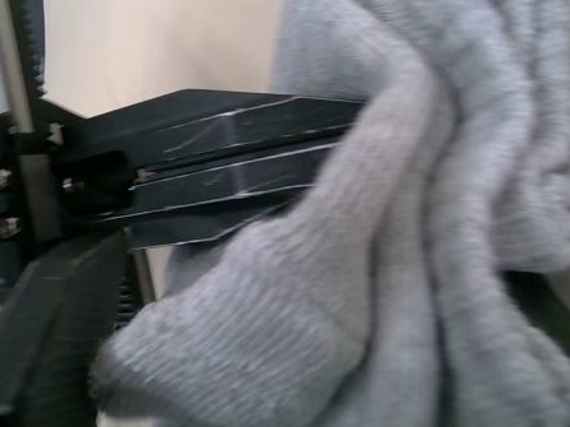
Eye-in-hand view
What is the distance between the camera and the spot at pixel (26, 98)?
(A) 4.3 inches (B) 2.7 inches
(A)
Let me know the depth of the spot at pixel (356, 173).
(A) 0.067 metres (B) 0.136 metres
(A)
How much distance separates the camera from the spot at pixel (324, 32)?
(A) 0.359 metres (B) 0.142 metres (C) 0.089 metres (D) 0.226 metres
(C)
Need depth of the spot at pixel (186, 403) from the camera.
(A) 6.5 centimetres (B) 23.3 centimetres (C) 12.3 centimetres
(A)
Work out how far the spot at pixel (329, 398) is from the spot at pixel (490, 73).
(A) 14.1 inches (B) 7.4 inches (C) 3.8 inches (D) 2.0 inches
(D)
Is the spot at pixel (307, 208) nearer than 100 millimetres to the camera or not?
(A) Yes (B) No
(A)
